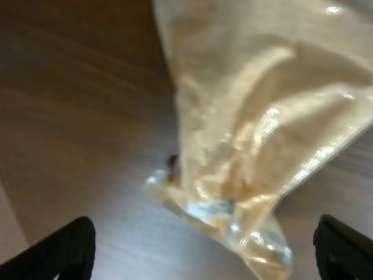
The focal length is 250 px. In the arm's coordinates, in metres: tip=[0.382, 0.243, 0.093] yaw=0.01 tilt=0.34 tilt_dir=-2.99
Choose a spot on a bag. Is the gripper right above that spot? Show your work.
Bag: pixel (276, 117)
Spot straight below the gripper: (259, 125)
Offset right in the image ≈ 0.010 m
Offset up in the image ≈ 0.007 m
Image right, in the arm's axes = (cos(yaw), sin(yaw)) = (cos(0.01), sin(0.01)) = (1.000, 0.010)
Image up, in the arm's axes = (-sin(yaw), cos(yaw)) = (-0.010, 1.000)
Move = offset right × image right + offset up × image up = 0.010 × (1.000, 0.010) + 0.007 × (-0.010, 1.000) = (0.010, 0.007) m
Target = tip + move = (0.382, 0.243) + (0.010, 0.007) = (0.392, 0.250) m
Distance to move = √(0.010² + 0.007²) = 0.012 m
Lined up (within 0.02 m)? 0.012 < 0.02, so yes
